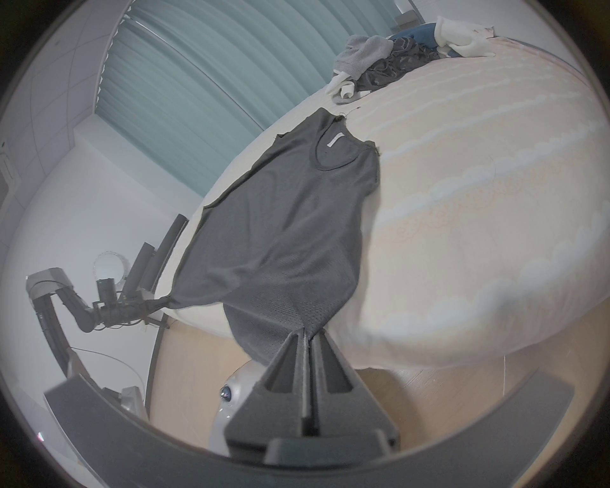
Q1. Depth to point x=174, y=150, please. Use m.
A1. Roughly 1.650 metres

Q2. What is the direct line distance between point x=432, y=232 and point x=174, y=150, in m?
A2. Roughly 2.696 metres

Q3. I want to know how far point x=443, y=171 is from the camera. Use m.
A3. Roughly 0.098 metres

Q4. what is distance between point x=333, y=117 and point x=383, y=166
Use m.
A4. Roughly 0.230 metres

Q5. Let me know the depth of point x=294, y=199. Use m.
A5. Roughly 0.195 metres

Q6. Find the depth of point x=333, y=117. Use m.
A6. Roughly 0.283 metres

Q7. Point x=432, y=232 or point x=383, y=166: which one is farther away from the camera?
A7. Point x=383, y=166

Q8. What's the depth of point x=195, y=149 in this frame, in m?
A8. Roughly 1.672 metres

